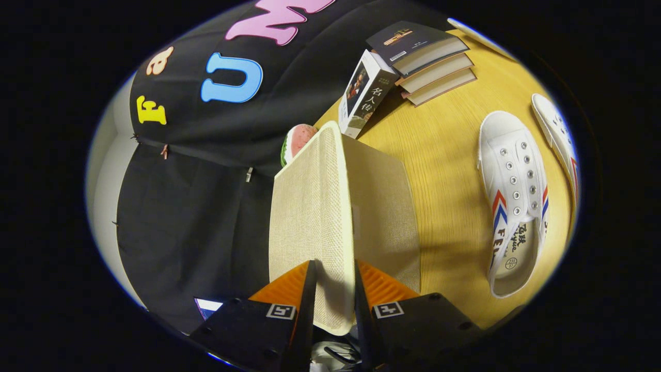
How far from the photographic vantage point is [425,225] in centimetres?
24.7

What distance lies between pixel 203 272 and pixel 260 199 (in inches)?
27.79

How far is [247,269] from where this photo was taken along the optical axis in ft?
2.826

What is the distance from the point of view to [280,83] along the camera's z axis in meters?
0.552

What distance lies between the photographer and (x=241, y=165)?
41.79 inches

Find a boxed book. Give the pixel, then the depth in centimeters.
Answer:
(365, 98), 28.2 centimeters

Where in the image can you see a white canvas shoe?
[512,197]

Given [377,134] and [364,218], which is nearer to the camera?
[364,218]

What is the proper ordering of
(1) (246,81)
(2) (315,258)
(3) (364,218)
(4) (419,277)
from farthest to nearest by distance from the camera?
(1) (246,81)
(4) (419,277)
(3) (364,218)
(2) (315,258)

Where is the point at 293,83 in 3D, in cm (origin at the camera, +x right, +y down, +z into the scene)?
(-17.6, -53.0, 56.3)

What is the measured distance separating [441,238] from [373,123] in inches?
13.67

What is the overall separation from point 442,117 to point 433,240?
247mm

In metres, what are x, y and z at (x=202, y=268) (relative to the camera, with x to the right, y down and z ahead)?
(-0.820, 0.535, 0.696)

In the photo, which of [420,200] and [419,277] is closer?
[419,277]

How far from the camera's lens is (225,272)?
77.8cm

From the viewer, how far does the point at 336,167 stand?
0.525ft

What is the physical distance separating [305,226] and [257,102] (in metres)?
0.777

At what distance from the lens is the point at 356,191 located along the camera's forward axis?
18.3cm

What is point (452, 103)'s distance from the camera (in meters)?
0.211
